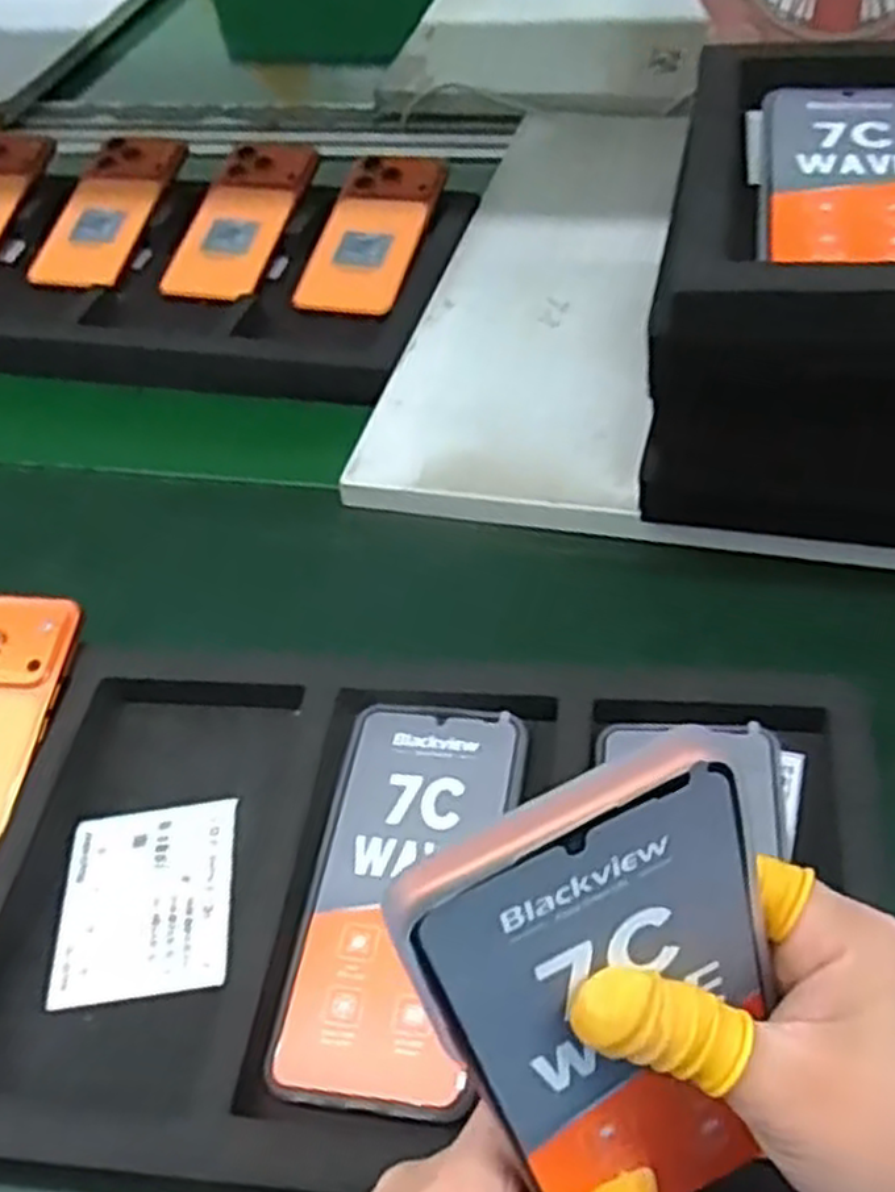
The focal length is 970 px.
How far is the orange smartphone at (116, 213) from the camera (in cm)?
74.7
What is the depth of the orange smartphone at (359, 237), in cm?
70.3
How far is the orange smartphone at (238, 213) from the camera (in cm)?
72.7
